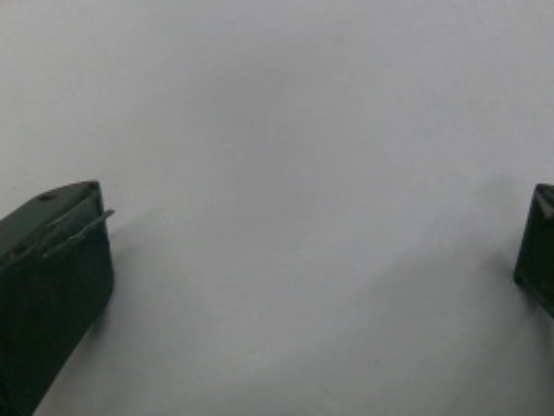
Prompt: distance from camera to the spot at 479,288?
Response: 10.5 cm

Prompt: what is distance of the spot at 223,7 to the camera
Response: 13.6 cm

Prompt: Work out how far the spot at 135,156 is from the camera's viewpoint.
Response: 11.9 cm

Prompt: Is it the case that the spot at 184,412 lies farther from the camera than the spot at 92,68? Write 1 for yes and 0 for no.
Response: 0

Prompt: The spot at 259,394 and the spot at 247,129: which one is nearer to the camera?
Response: the spot at 259,394

